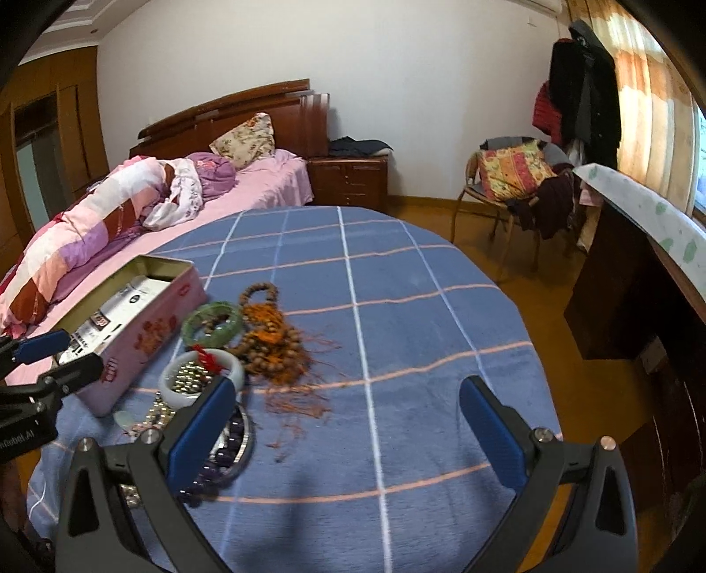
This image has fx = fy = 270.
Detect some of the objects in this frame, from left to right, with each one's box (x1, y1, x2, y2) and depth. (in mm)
1. pink rectangular tin box: [55, 256, 207, 416], 262 mm
2. white jade bangle: [158, 349, 244, 410], 153 mm
3. green jade bangle: [181, 301, 243, 348], 254 mm
4. floral pillow: [210, 112, 275, 169], 1495 mm
5. wooden nightstand: [308, 156, 388, 212], 1641 mm
6. wooden chair: [450, 152, 541, 284], 1182 mm
7. floral pillow: [479, 141, 556, 202], 1083 mm

